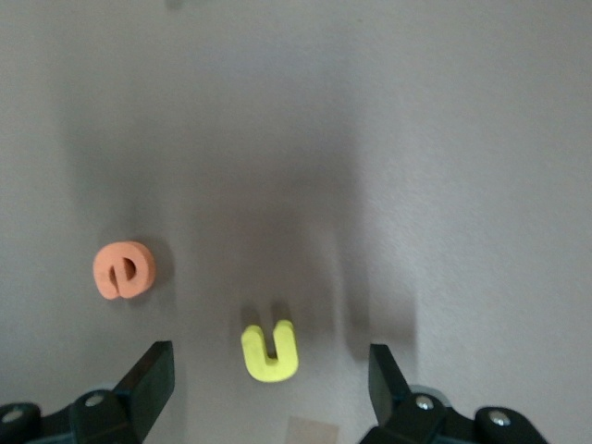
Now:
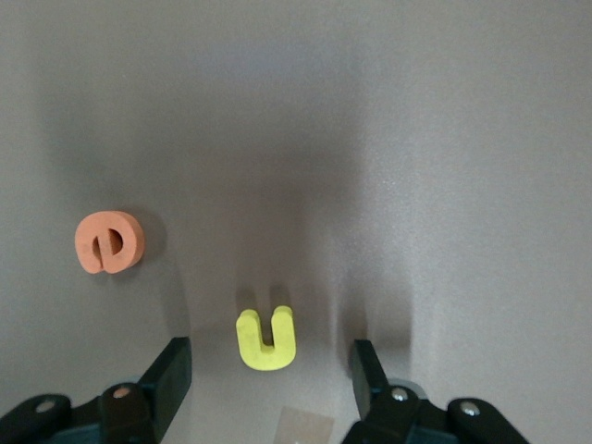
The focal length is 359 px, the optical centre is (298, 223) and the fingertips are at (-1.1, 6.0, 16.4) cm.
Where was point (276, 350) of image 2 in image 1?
[279, 362]
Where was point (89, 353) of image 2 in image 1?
[108, 374]
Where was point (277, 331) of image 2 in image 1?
[279, 344]
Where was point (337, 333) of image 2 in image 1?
[338, 343]
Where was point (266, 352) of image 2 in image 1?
[271, 365]
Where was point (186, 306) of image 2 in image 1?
[195, 325]
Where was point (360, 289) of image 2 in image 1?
[361, 298]
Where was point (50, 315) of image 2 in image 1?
[72, 340]
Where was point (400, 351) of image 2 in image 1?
[405, 355]
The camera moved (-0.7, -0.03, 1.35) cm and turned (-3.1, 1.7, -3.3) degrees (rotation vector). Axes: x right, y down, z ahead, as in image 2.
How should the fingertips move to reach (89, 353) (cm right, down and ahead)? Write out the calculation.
Same point in image 1: (108, 374)
Lens distortion: small, but the parallax is too slight for a reliable depth
Depth ~ 15.5 cm
Right of the camera = (x - centre x) * depth / focal length = (89 - 298) * 15.5 / 359 = -9.0 cm
Down from the camera = (y - centre y) * depth / focal length = (353 - 223) * 15.5 / 359 = 5.6 cm
Offset = (right, down, depth) - fingertips = (-9.0, 5.6, 15.5) - (-1.1, 6.0, 16.4) = (-7.9, -0.4, -0.9) cm
Between the fingers? no
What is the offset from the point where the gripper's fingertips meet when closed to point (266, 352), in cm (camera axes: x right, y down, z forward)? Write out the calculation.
Same point in image 1: (271, 365)
Lens distortion: small
With the camera's turn undone = (271, 365) rotated by (3.1, -1.7, 3.3) degrees = (253, 341)
Disparity in x = 253 - 266 = -13 px
Pixels from centre = 253 - 298 = -45 px
Depth = (focal length * move right - pixels from centre * move ahead) / disparity = (359 * (-0.7) - (-45) * 1.35) / (-13) = (-251.3 - (-60.75)) / (-13) = -190.55 / (-13) = 14.7 cm
Right of the camera = (x - centre x) * depth / focal length = (266 - 298) * 14.7 / 359 = -1.3 cm
Down from the camera = (y - centre y) * depth / focal length = (352 - 223) * 14.7 / 359 = 5.3 cm
Offset = (right, down, depth) - fingertips = (-1.3, 5.3, 14.7) - (-1.1, 6.0, 16.4) = (-0.2, -0.7, -1.7) cm
Between the fingers? yes
